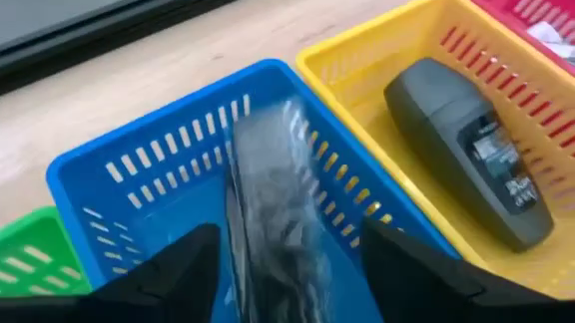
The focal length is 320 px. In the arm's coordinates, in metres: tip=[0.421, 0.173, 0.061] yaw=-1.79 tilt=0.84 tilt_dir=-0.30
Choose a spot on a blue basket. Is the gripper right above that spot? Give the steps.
Blue basket: at (136, 160)
Where the gripper would land: (278, 246)
Error right in the image ≈ -0.063 m
Error up in the image ≈ 0.038 m
Image right, in the arm's axes = (cos(yaw), sin(yaw)) = (cos(-1.79), sin(-1.79)) = (-0.217, -0.976)
Image up, in the arm's axes = (-sin(yaw), cos(yaw)) = (0.976, -0.217)
Move = error right · image right + error up · image up = -0.063 · (-0.217, -0.976) + 0.038 · (0.976, -0.217) = (0.051, 0.053) m
Target = tip + move = (0.421, 0.173) + (0.051, 0.053) = (0.472, 0.226) m
Distance to move = √(0.051² + 0.053²) = 0.074 m
Lined up (within 0.02 m)? 0.074 ≥ 0.02, so no
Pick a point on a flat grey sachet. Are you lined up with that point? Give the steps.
Flat grey sachet: at (271, 197)
Where the gripper would land: (278, 246)
Error right in the image ≈ -0.002 m
Error up in the image ≈ 0.020 m
Image right, in the arm's axes = (cos(yaw), sin(yaw)) = (cos(-1.79), sin(-1.79)) = (-0.217, -0.976)
Image up, in the arm's axes = (-sin(yaw), cos(yaw)) = (0.976, -0.217)
Move = error right · image right + error up · image up = -0.002 · (-0.217, -0.976) + 0.020 · (0.976, -0.217) = (0.020, -0.002) m
Target = tip + move = (0.421, 0.173) + (0.020, -0.002) = (0.441, 0.171) m
Distance to move = √(0.020² + (-0.002)²) = 0.02010 m
Lined up (within 0.02 m)? 0.02010 ≥ 0.02, so no
